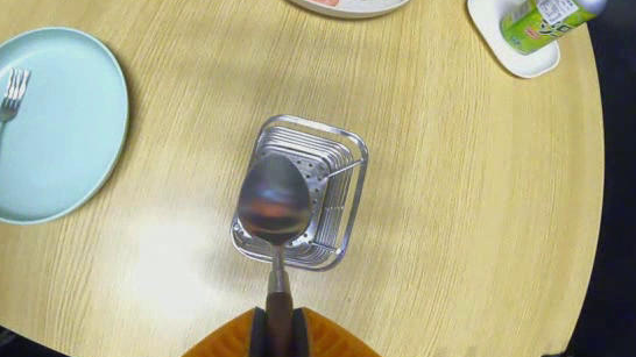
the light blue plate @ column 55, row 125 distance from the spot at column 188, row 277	0.20m.
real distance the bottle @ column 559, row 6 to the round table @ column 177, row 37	0.39m.
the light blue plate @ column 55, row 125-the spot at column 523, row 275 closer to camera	The light blue plate @ column 55, row 125.
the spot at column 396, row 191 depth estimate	0.35m.
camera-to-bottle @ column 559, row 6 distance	0.29m.
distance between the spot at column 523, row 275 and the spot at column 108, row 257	0.42m.
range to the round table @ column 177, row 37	0.33m.
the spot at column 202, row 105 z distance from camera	0.33m.
